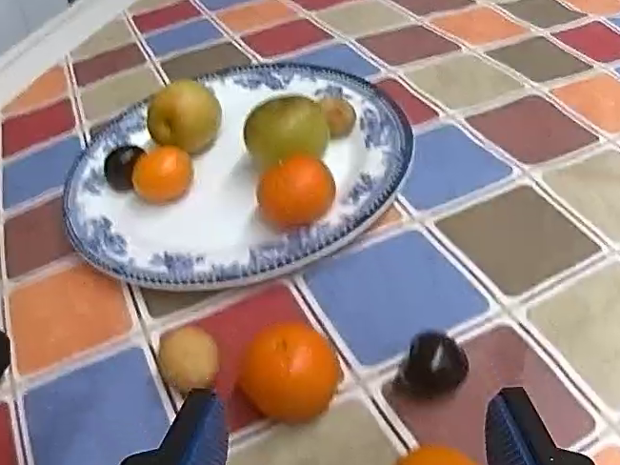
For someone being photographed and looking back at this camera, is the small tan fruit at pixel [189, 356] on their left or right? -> right
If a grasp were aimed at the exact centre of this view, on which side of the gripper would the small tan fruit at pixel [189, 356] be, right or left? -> left
